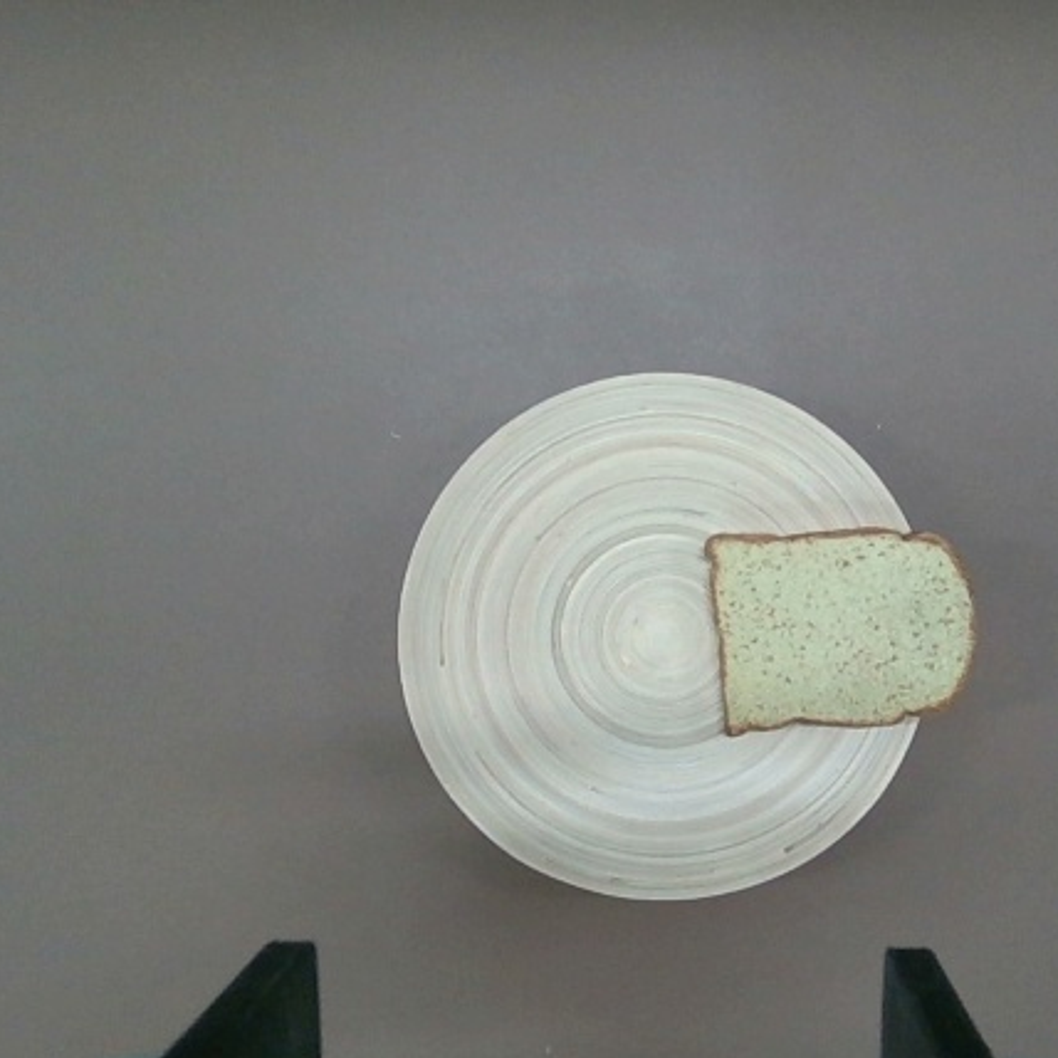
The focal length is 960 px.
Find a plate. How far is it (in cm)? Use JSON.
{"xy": [554, 611], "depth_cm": 55.8}
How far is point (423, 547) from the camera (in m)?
0.529
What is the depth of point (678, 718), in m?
0.570
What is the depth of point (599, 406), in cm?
52.6
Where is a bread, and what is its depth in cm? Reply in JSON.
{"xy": [846, 629], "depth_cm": 52.9}
